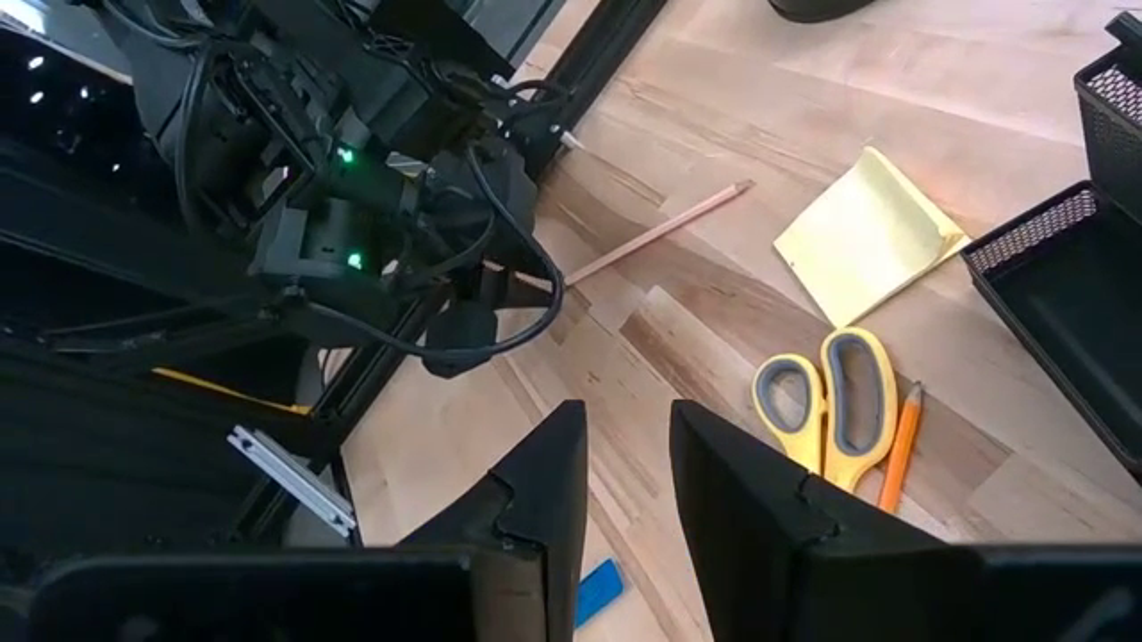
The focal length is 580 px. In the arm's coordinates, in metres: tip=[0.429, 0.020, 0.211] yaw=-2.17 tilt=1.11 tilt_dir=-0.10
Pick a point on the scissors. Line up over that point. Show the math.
Scissors: pixel (846, 460)
Where the gripper would land: (960, 560)
Error right in the picture ≈ -0.032 m
Error up in the picture ≈ 0.046 m
Picture right, in the arm's axes = (cos(yaw), sin(yaw)) = (cos(-2.17), sin(-2.17)) = (-0.564, -0.826)
Picture up, in the arm's axes = (-sin(yaw), cos(yaw)) = (0.826, -0.564)
Move = error right × picture right + error up × picture up = -0.032 × (-0.564, -0.826) + 0.046 × (0.826, -0.564) = (0.056, 0.000) m
Target = tip + move = (0.429, 0.020) + (0.056, 0.000) = (0.485, 0.020) m
Length of the move = √(0.056² + 0.000²) = 0.056 m
Lined up already (within 0.02 m)? 0.056 ≥ 0.02, so no
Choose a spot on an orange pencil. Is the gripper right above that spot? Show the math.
Orange pencil: pixel (910, 416)
Where the gripper would land: (960, 560)
Error right in the picture ≈ -0.001 m
Error up in the picture ≈ 0.062 m
Picture right, in the arm's axes = (cos(yaw), sin(yaw)) = (cos(-2.17), sin(-2.17)) = (-0.564, -0.826)
Picture up, in the arm's axes = (-sin(yaw), cos(yaw)) = (0.826, -0.564)
Move = error right × picture right + error up × picture up = -0.001 × (-0.564, -0.826) + 0.062 × (0.826, -0.564) = (0.052, -0.034) m
Target = tip + move = (0.429, 0.020) + (0.052, -0.034) = (0.481, -0.014) m
Length of the move = √(0.052² + (-0.034)²) = 0.062 m
Lined up (within 0.02 m)? 0.062 ≥ 0.02, so no
